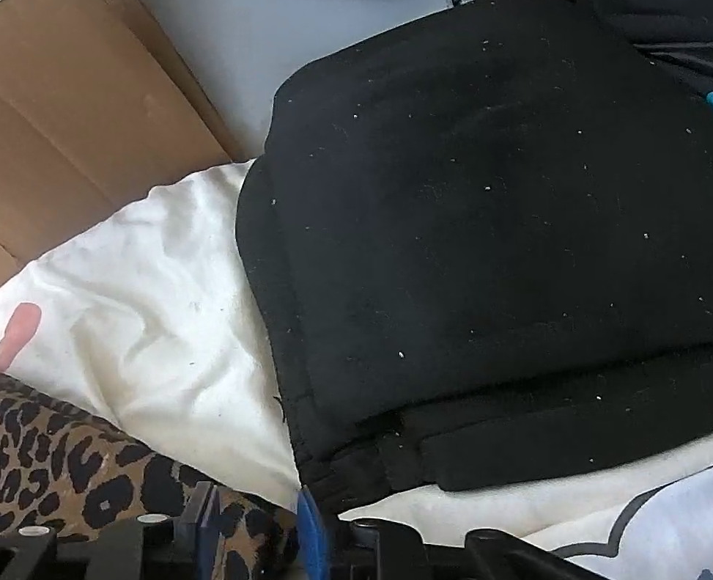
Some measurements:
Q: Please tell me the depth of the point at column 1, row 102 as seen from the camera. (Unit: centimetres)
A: 31.7 centimetres, roughly.
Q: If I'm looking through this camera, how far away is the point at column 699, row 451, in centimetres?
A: Maybe 15.0 centimetres.
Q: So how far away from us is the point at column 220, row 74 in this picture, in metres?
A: Looks like 0.372 metres.
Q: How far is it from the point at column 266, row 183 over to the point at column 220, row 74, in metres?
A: I get 0.123 metres.
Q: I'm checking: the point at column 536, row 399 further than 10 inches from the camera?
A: no
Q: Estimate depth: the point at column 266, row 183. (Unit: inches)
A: Its depth is about 12.3 inches.
